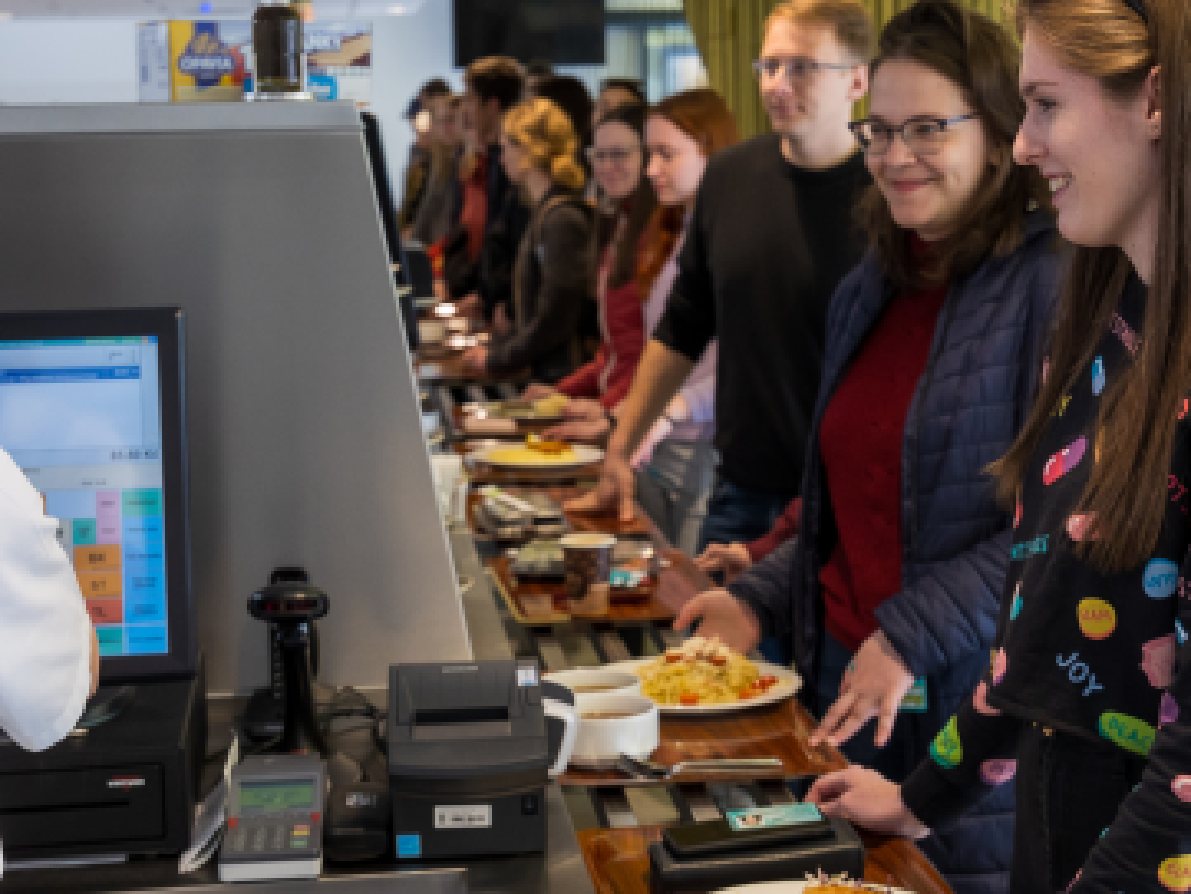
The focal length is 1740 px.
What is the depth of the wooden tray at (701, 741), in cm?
193.7
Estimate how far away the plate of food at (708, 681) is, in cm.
205.7
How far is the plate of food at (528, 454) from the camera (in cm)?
376.6
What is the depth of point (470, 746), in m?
1.572
